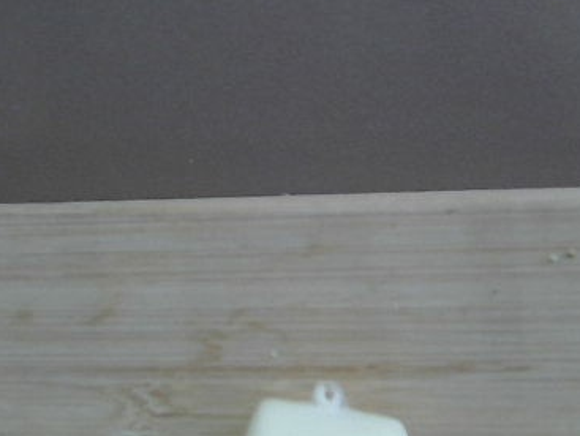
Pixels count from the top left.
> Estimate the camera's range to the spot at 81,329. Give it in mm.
about 167 mm
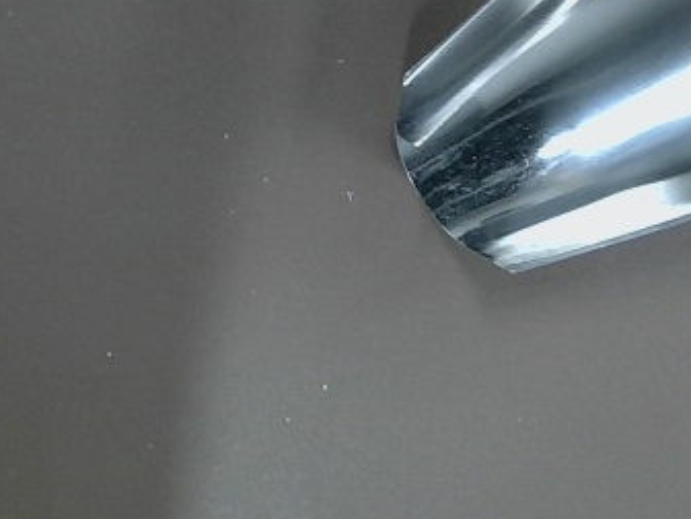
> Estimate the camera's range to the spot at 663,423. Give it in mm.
about 316 mm
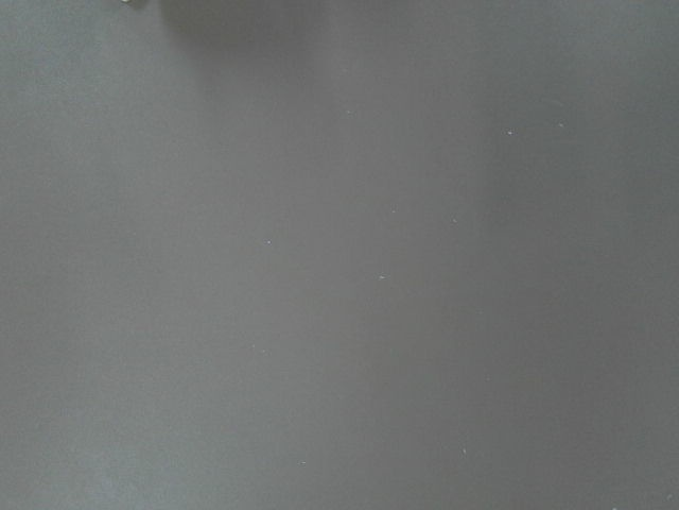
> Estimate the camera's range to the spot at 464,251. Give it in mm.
about 341 mm
